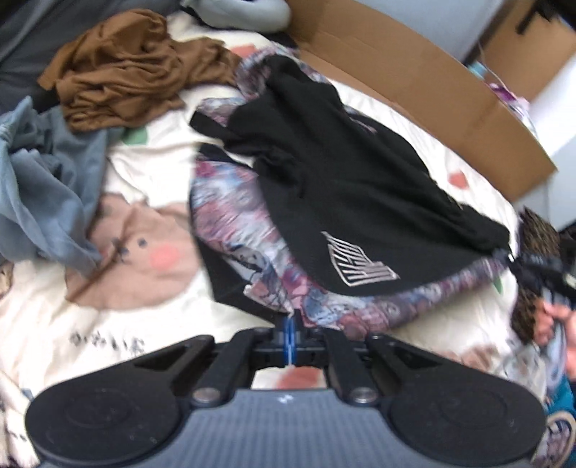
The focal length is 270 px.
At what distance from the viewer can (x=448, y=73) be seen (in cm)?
43.7

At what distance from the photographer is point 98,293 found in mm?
259

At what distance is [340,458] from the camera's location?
3.8cm

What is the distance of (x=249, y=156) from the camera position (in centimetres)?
37.3

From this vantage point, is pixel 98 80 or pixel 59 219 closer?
pixel 59 219

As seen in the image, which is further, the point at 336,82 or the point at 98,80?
the point at 336,82

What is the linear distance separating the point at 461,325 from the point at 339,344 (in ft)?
1.253

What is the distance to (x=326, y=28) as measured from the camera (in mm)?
529

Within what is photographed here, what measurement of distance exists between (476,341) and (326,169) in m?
0.367

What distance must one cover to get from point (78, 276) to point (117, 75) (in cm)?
31.0

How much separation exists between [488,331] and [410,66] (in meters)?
0.607

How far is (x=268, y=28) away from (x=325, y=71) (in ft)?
0.633

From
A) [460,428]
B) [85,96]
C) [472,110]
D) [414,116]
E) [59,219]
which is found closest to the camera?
[460,428]

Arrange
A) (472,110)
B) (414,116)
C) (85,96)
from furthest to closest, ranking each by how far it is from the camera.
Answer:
(414,116) → (472,110) → (85,96)

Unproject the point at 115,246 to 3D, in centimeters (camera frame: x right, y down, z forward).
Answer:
(-21.1, -0.9, 28.5)

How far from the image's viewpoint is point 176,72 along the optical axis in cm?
36.3

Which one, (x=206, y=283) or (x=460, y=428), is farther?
(x=206, y=283)

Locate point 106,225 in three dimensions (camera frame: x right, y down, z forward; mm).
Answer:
(-232, -36, 290)

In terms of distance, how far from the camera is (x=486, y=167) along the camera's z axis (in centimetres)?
53.1

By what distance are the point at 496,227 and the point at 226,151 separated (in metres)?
0.450

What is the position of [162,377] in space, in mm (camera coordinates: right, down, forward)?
(-33, 33, 61)

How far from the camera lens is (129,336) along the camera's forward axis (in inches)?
10.24

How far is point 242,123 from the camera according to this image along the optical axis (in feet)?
1.177
